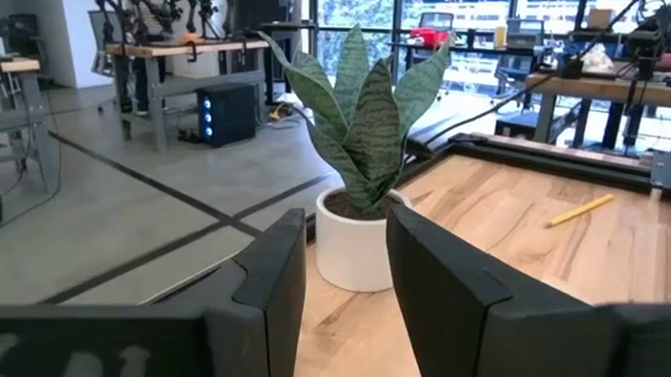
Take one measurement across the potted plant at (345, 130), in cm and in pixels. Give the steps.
Real size ≈ 25.5 cm
Edge pixels: (327, 279), (358, 26)
Apparent size = √((358 - 327)² + (279 - 26)²) = 255 px
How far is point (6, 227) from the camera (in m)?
2.267
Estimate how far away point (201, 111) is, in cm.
353.7
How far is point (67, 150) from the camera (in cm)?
351.8
